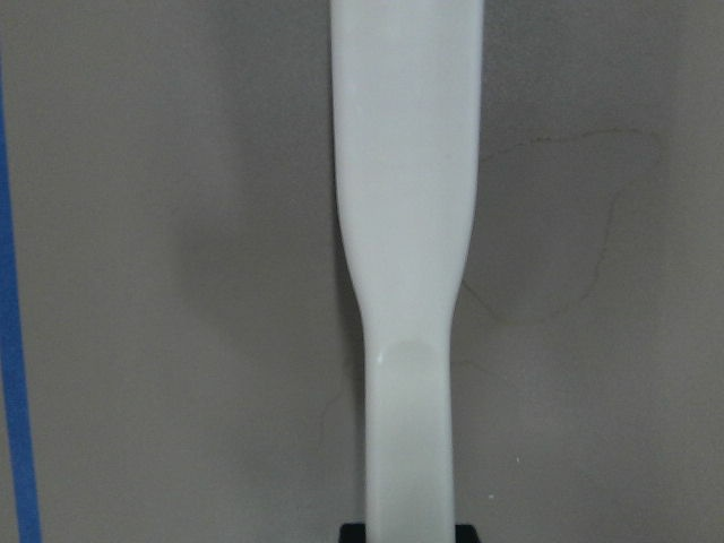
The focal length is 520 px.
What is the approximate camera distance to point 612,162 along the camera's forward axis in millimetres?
190

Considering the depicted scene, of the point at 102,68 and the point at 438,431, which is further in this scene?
the point at 102,68

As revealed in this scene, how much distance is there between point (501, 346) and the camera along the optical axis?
20.4cm

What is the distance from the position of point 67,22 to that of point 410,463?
195 mm

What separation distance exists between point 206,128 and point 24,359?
4.81 inches

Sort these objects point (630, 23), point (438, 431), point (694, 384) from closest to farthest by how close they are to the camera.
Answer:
point (438, 431)
point (630, 23)
point (694, 384)

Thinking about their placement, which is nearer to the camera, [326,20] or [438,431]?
[438,431]

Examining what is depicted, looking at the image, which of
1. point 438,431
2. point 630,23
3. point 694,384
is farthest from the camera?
point 694,384

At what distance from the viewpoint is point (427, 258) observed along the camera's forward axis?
0.163 meters

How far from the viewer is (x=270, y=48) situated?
0.189 m

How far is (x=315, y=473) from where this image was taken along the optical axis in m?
0.218

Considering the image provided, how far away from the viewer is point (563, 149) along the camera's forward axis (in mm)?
190

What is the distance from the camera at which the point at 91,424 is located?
0.716ft

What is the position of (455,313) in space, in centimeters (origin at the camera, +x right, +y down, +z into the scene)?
(3.6, 1.7, 20.3)

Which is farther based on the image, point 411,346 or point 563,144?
point 563,144

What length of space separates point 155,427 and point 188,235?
0.082 metres

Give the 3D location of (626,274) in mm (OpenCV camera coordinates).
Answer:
(99, 2, 197)

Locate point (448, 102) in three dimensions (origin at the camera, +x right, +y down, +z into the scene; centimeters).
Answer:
(2.6, -5.2, 16.1)

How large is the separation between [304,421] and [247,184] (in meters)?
0.098

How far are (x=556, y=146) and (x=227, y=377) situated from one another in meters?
0.154

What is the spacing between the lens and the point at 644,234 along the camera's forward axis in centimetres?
19.4

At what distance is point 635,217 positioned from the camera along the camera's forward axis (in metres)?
0.193

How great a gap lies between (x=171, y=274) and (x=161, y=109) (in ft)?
0.205
